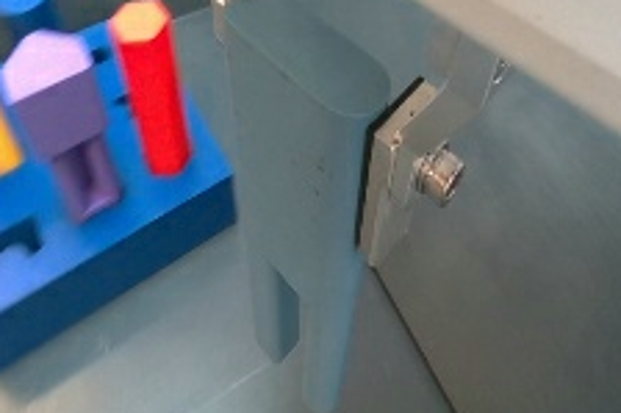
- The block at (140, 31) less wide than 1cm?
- No
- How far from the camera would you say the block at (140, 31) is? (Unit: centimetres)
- 30.0cm
